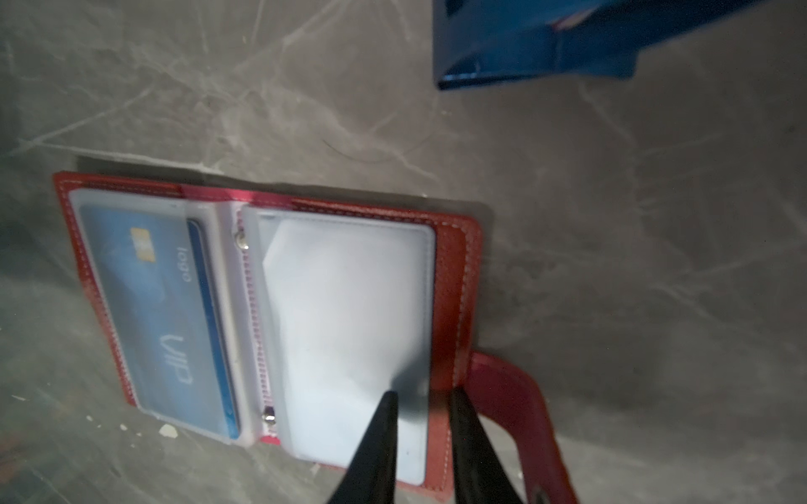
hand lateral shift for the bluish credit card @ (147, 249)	left by 9 centimeters
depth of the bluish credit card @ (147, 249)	9 centimeters
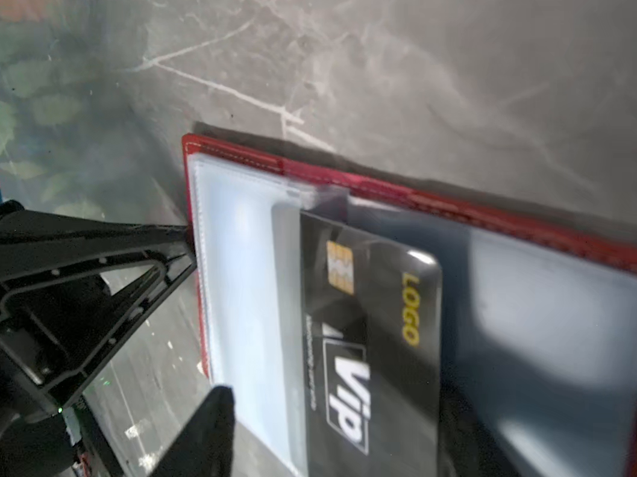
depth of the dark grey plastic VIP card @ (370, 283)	10 centimeters
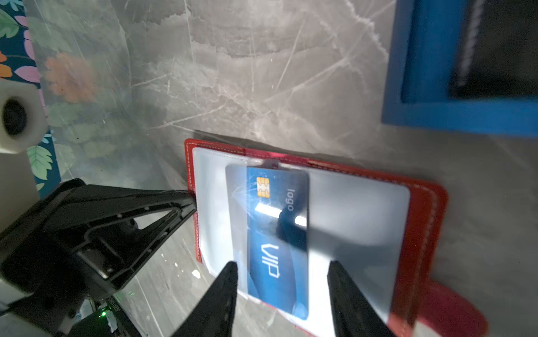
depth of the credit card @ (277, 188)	11 centimeters
